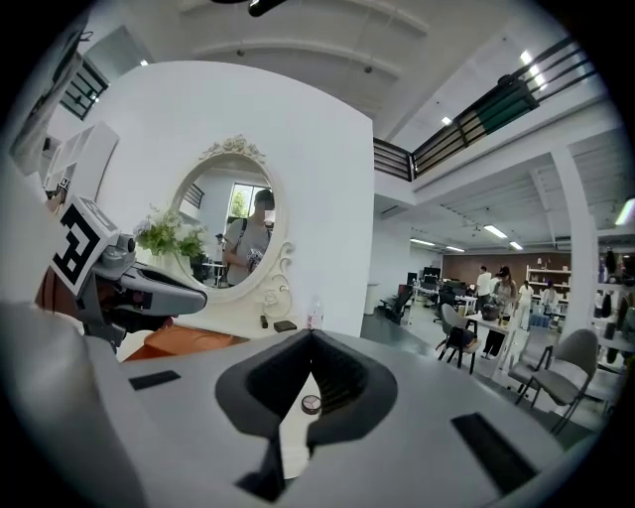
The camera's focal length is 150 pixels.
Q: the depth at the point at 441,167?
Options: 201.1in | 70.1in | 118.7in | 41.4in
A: 70.1in
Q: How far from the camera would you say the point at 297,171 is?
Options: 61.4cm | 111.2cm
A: 61.4cm
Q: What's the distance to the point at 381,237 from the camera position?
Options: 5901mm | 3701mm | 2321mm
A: 3701mm
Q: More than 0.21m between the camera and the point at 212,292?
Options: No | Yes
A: Yes
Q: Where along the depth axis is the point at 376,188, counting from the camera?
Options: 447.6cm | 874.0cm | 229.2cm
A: 229.2cm
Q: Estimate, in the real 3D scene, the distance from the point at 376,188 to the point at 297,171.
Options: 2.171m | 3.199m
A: 2.171m
